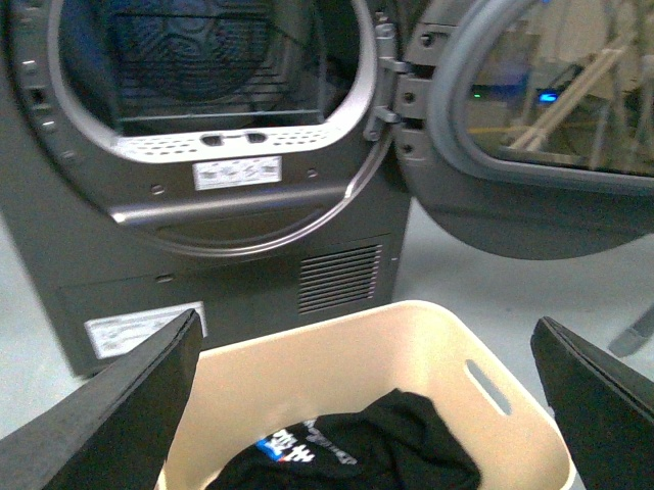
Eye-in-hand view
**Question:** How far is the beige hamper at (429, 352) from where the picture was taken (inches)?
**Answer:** 19.9 inches

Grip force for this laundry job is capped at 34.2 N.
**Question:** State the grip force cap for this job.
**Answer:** The grip force is capped at 34.2 N.

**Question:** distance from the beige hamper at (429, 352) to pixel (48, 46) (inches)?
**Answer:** 21.6 inches

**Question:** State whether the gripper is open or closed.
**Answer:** The gripper is open.

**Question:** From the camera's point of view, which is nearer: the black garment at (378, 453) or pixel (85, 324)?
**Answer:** the black garment at (378, 453)

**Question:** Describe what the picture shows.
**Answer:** Between two dark gripper fingers, a beige basket holding a black garment sits on a light floor in front of a grey front-loading laundry machine with its round door open.

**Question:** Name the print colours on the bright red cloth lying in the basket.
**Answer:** The cloth is black, with white and blue print.

